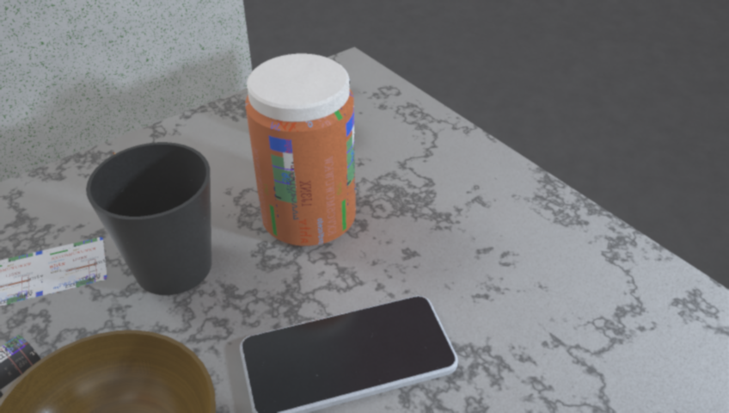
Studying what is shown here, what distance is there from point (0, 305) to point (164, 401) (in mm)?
181

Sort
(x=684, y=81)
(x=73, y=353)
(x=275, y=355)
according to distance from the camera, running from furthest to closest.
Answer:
(x=684, y=81) → (x=275, y=355) → (x=73, y=353)

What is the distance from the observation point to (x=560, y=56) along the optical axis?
2.687 m

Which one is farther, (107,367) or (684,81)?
(684,81)

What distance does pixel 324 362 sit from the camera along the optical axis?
0.494 metres

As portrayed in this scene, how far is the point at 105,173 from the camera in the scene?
527mm

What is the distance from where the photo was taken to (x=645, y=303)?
545mm

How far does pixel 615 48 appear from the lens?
2731 mm

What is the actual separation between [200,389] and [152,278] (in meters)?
0.122

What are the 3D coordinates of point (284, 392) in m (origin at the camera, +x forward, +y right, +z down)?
(0.476, -0.056, 0.131)

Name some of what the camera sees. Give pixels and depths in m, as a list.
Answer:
- cup (152, 188): 0.564 m
- phone (346, 356): 0.498 m

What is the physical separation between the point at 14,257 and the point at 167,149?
6.83 inches

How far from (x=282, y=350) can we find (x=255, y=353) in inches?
0.77

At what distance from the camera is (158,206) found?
1.882 feet

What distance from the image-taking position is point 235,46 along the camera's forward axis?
3.692ft

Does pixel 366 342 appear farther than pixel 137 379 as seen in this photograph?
Yes

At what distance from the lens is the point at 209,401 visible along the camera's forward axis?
435 millimetres

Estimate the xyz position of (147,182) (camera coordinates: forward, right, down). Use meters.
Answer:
(0.559, -0.179, -0.019)
